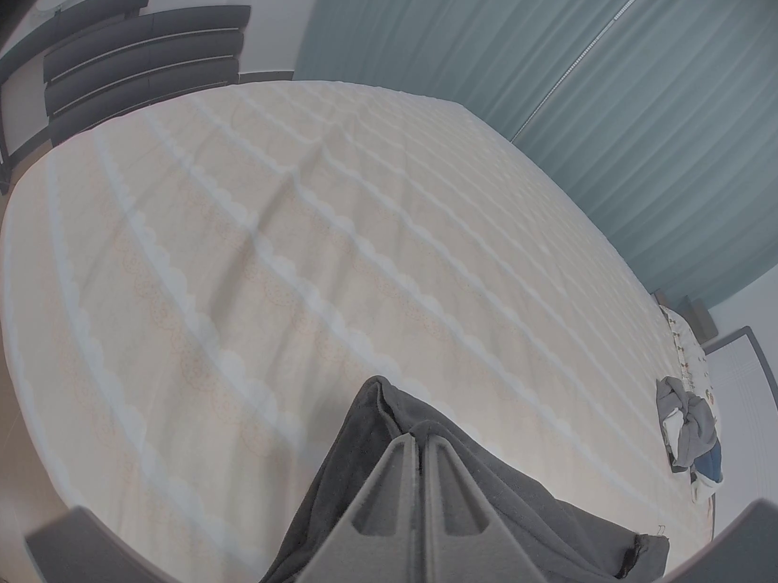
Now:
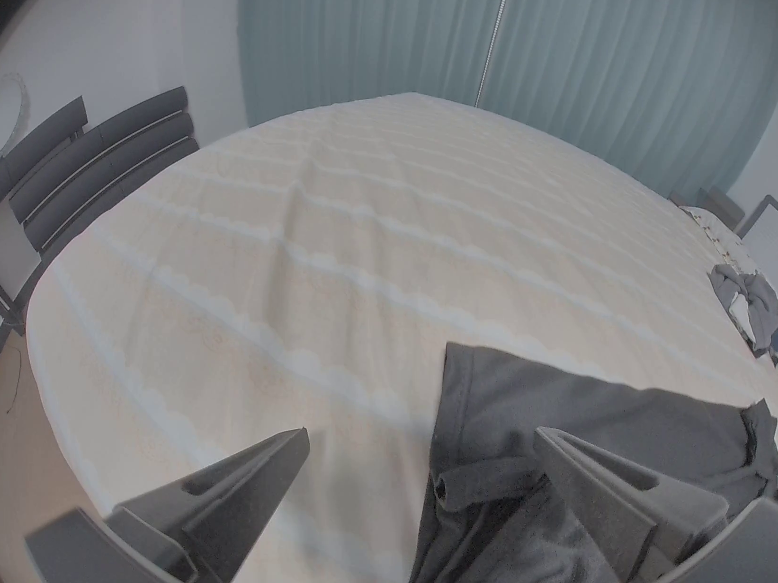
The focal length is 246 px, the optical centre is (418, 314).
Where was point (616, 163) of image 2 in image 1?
[618, 245]
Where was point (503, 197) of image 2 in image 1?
[487, 251]
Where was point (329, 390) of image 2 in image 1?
[245, 399]
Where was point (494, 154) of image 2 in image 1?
[501, 202]
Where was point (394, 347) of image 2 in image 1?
[315, 378]
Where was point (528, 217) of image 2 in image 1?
[501, 281]
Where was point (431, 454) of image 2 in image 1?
[313, 481]
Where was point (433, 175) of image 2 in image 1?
[431, 206]
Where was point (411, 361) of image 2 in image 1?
[325, 395]
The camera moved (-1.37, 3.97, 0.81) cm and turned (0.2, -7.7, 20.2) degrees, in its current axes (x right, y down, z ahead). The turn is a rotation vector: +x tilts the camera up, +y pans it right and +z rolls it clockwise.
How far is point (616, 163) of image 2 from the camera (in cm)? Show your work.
Match in image 1: (618, 245)
Lens distortion: too large to triangulate
Depth ~ 104.5 cm
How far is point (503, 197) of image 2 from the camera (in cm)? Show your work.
Match in image 1: (487, 251)
Lens distortion: too large to triangulate
Depth ~ 30.5 cm
